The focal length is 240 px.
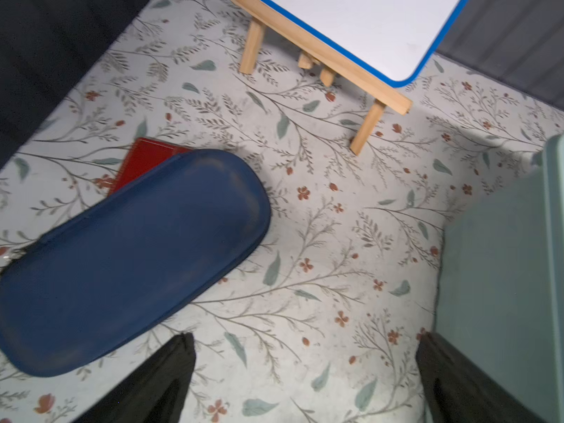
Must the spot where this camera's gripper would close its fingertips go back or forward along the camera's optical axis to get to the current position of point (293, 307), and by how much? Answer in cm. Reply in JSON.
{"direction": "forward", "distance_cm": 14.2}

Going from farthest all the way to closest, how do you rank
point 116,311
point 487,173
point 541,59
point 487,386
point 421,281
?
1. point 541,59
2. point 487,173
3. point 421,281
4. point 116,311
5. point 487,386

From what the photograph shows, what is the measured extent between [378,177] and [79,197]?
32.8 cm

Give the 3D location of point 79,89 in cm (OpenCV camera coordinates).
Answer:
(-22.9, -13.1, 29.2)

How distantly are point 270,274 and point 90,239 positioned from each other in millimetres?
150

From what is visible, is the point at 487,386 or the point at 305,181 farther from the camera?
the point at 305,181

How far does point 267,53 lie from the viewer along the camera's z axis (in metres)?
0.344

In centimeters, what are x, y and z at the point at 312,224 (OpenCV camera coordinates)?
(3.6, 1.4, 26.7)

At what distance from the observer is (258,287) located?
0.240 metres

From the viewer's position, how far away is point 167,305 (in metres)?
0.205

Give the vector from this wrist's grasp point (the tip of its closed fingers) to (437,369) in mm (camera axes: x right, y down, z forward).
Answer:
(45, 0, -18)

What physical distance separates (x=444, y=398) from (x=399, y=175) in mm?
269

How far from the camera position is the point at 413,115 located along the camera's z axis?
0.339 metres

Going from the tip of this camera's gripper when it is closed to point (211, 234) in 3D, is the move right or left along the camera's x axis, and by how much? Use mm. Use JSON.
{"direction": "left", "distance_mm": 68}

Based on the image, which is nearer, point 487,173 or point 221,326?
point 221,326

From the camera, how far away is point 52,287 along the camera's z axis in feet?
0.626

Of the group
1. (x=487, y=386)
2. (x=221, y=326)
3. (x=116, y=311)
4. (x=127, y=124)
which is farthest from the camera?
(x=127, y=124)

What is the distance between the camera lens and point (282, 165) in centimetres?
28.7

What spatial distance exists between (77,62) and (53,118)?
8.3cm

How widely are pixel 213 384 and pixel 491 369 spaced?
0.221 m

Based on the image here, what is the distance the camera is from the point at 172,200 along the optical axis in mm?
208

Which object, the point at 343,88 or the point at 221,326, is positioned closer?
the point at 221,326

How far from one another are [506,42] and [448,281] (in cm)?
42.2

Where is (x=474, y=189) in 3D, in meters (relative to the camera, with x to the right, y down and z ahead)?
(0.269, -0.028, 0.308)

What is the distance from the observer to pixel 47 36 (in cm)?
28.0

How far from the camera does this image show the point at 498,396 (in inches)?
2.29

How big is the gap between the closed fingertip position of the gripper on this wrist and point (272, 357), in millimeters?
149
